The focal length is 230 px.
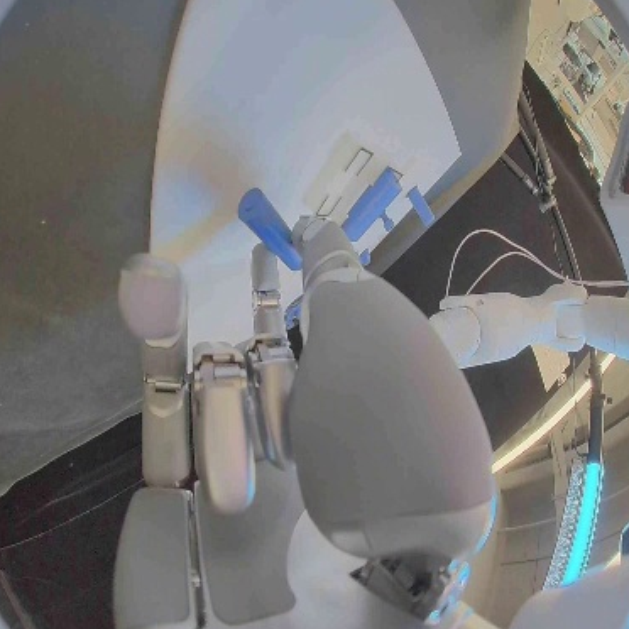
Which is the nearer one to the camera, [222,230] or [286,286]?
[222,230]

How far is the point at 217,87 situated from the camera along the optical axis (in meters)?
0.07

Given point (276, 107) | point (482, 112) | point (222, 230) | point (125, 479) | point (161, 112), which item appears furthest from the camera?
point (125, 479)

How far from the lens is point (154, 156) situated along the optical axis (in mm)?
74

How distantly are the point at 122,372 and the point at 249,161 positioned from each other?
21.9 centimetres

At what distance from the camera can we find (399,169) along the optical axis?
0.690 ft

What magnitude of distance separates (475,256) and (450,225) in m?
0.12

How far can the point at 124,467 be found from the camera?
57.3 centimetres

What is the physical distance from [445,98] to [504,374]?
44.52 inches

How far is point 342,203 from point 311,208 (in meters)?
0.03

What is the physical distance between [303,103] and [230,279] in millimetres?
130

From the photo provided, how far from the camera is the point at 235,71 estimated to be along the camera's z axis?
0.215ft

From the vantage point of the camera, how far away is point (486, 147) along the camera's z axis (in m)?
0.33

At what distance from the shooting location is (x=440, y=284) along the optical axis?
74.1 cm

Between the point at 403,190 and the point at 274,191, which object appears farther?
the point at 403,190

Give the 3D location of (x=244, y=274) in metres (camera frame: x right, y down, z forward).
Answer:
(-0.063, -0.029, 0.198)

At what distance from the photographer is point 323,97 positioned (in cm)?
9.8

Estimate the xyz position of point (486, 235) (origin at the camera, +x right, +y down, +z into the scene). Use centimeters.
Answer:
(56.1, -20.6, 60.6)

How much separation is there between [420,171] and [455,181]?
0.25 meters

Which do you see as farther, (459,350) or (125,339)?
(459,350)

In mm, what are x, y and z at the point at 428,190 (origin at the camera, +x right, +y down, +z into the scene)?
(195, -170, 340)

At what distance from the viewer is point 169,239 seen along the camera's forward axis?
11.0 cm

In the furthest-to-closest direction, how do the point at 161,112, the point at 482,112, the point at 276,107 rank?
the point at 482,112, the point at 276,107, the point at 161,112
